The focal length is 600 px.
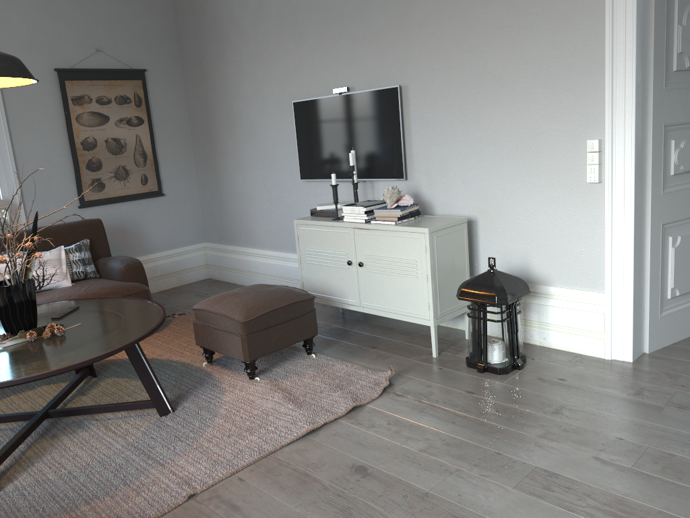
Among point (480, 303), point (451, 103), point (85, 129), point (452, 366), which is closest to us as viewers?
point (480, 303)

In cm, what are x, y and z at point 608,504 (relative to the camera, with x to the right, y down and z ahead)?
(90, 85, 203)

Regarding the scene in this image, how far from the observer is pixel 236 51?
16.3ft

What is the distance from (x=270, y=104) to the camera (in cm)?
482

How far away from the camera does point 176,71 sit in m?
5.58

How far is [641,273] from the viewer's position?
3.13m

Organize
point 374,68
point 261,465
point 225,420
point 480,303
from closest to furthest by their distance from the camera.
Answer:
point 261,465 → point 225,420 → point 480,303 → point 374,68

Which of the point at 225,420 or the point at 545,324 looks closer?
the point at 225,420

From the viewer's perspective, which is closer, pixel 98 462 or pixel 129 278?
pixel 98 462

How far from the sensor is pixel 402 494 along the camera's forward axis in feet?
7.20

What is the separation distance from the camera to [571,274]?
3.30m

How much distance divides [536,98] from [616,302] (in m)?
1.17

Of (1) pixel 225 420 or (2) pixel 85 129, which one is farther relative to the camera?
(2) pixel 85 129

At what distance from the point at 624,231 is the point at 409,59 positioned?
1.67m

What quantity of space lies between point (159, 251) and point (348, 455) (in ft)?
12.1

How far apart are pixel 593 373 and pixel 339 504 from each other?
160 cm

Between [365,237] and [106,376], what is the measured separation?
1.76 meters

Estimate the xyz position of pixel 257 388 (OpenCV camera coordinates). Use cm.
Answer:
(-46, 71, 317)

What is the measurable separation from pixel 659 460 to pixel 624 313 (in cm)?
101

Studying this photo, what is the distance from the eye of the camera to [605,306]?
3156mm

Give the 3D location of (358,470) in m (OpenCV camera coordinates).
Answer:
(0.05, 0.85, 2.37)

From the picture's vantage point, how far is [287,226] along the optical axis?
499cm

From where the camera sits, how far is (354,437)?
2.63 meters
